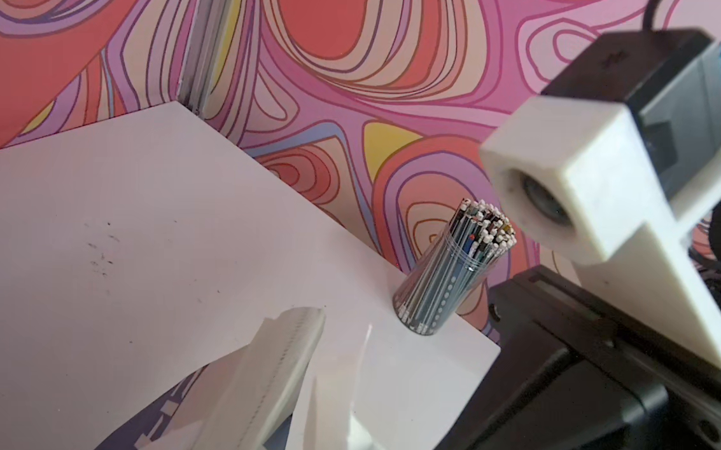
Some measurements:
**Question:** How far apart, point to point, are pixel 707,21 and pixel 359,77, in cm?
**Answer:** 43.3

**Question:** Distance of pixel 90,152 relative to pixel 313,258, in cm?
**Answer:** 31.3

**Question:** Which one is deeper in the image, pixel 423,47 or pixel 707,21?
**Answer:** pixel 423,47

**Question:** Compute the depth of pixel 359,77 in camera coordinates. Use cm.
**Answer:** 65.7

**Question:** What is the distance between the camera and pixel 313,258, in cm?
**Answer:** 62.6

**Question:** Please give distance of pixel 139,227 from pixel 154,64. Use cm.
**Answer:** 27.7

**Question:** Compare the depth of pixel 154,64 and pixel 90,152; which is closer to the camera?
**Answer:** pixel 90,152

